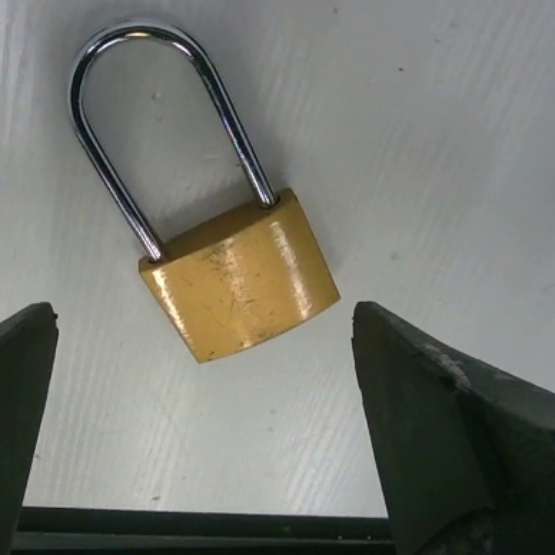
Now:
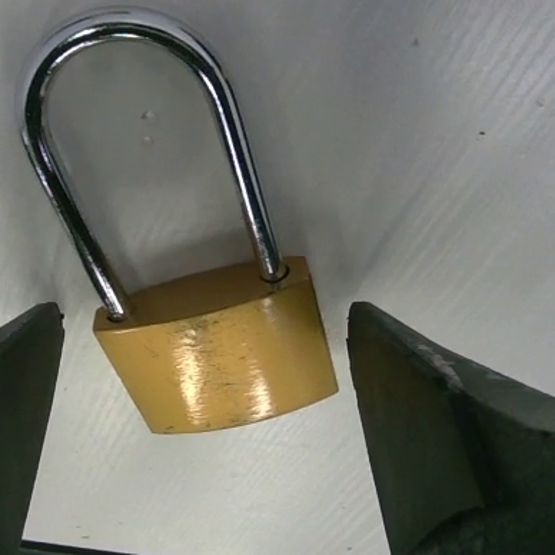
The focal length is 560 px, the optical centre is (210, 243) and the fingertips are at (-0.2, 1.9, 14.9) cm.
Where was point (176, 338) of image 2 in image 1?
[204, 264]
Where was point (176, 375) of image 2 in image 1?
[209, 299]
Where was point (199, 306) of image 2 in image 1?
[217, 235]
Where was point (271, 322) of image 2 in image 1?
[274, 239]
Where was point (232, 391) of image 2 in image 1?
[255, 306]
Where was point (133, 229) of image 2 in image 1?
[160, 188]
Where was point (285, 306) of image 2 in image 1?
[283, 224]
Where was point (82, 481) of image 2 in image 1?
[145, 436]
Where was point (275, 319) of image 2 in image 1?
[277, 236]
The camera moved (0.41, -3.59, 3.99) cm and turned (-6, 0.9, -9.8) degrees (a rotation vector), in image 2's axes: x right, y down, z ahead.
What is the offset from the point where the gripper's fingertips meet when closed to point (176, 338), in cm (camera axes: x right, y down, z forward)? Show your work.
In image 1: (204, 264)
Lens distortion: small
Without the rotation = (204, 264) rotated by (6, -0.9, 9.8) degrees = (197, 203)
Disparity in y = 203 - 338 = -135 px
Pixels from centre = 203 - 243 = -40 px
Depth = (focal length * move down - pixels from centre * move ahead) / disparity = (560 * (-3.59) - (-40) * 3.99) / (-135) = (-2010.4 - (-159.6)) / (-135) = -1850.8 / (-135) = 13.7 cm
Right of the camera = (x - centre x) * depth / focal length = (176 - 210) * 13.7 / 560 = -0.8 cm
Down from the camera = (y - centre y) * depth / focal length = (338 - 243) * 13.7 / 560 = 2.3 cm
Offset = (right, down, depth) - fingertips = (-0.8, 2.3, 13.7) - (-0.2, 1.9, 14.9) = (-0.6, 0.4, -1.2) cm
Between the fingers? yes
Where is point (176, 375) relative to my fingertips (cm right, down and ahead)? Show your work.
In image 1: (209, 299)
Lens distortion: small
Without the rotation = (209, 299) rotated by (6, -0.9, 9.8) degrees = (196, 239)
Disparity in y = 239 - 375 = -136 px
Pixels from centre = 239 - 243 = -4 px
Depth = (focal length * move down - pixels from centre * move ahead) / disparity = (560 * (-3.59) - (-4) * 3.99) / (-136) = (-2010.4 - (-15.96)) / (-136) = -1994.44 / (-136) = 14.7 cm
Right of the camera = (x - centre x) * depth / focal length = (176 - 210) * 14.7 / 560 = -0.9 cm
Down from the camera = (y - centre y) * depth / focal length = (375 - 243) * 14.7 / 560 = 3.5 cm
Offset = (right, down, depth) - fingertips = (-0.9, 3.5, 14.7) - (-0.2, 1.9, 14.9) = (-0.7, 1.6, -0.2) cm
Between the fingers? yes
